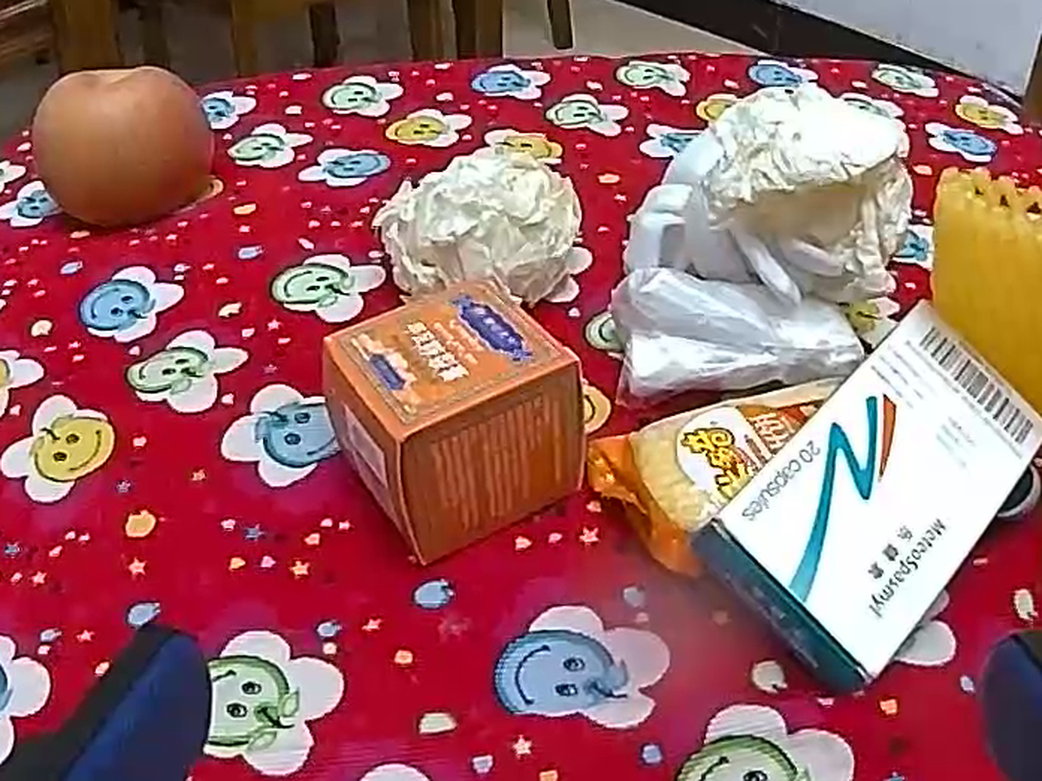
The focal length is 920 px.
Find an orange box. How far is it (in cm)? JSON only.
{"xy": [452, 418], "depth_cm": 19.8}
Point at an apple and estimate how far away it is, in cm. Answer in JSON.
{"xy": [123, 141], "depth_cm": 31.4}
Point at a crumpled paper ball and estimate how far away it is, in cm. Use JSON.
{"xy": [485, 223], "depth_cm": 26.5}
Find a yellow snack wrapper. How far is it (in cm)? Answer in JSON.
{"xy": [691, 463], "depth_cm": 22.2}
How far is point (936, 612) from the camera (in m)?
0.209
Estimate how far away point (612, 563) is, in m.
0.223
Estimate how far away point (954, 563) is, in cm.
19.5
